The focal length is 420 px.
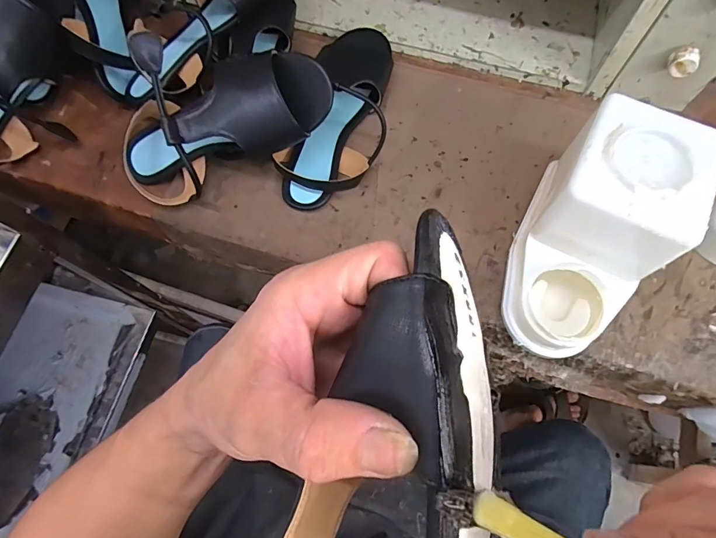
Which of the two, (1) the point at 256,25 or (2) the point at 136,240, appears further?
(2) the point at 136,240

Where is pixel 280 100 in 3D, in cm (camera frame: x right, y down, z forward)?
(-7.1, -15.3, 38.2)

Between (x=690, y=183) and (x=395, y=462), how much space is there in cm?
32.7

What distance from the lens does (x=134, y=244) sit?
1185mm

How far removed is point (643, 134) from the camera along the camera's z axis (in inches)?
13.17

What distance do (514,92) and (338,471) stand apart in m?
0.496

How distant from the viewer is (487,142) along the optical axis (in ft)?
1.542

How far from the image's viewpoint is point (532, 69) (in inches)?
19.50

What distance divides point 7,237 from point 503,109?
0.531 m

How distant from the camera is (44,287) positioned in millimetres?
633

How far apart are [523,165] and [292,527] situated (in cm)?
42.4

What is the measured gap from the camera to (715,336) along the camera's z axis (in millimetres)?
386

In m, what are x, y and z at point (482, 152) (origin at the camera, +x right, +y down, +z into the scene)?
(0.138, -0.128, 0.465)

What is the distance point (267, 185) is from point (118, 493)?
1.008 ft

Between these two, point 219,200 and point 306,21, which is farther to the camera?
point 306,21

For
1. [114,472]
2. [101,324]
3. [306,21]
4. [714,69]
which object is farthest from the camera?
[101,324]

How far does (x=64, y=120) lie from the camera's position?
0.475 m

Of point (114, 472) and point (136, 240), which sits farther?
point (136, 240)

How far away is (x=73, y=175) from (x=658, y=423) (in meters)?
1.221

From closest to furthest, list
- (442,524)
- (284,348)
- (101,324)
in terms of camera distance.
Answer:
(442,524)
(284,348)
(101,324)

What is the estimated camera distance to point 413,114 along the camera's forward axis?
483 mm

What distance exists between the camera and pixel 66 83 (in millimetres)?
496

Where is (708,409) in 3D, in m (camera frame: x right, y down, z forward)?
(0.330, 0.132, 0.396)
